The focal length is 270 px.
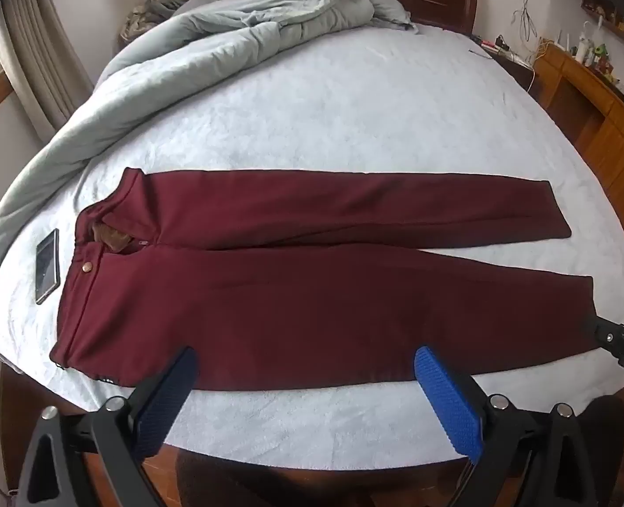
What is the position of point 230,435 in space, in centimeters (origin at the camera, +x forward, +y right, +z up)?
(26.0, -9.7, -21.6)

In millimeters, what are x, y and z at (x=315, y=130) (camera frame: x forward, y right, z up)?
(524, 8, 257)

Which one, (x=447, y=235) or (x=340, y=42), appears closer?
(x=447, y=235)

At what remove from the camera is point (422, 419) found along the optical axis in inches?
9.93

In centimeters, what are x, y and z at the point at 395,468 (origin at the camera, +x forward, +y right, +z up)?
(25.0, 10.9, -26.8)

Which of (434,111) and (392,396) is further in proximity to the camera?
(434,111)

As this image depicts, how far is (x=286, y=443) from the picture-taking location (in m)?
0.26

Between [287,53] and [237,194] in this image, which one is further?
[287,53]

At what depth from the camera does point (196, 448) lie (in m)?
0.26

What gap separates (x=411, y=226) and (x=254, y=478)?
421 millimetres

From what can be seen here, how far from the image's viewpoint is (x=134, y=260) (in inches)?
13.85

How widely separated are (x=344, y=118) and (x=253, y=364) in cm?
52.3

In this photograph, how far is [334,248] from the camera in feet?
1.21

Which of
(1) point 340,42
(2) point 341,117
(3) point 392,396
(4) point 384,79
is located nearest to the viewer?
(3) point 392,396

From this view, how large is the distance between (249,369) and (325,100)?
61.3 centimetres

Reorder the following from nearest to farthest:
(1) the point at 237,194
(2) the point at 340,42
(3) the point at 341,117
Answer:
(1) the point at 237,194 → (3) the point at 341,117 → (2) the point at 340,42

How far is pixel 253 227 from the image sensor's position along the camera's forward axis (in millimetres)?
382

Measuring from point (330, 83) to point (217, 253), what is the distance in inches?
23.25

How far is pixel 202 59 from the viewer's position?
605 mm

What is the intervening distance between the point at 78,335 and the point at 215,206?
12.30 inches

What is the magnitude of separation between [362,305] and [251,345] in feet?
0.47

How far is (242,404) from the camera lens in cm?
27.6

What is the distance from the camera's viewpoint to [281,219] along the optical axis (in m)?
0.39
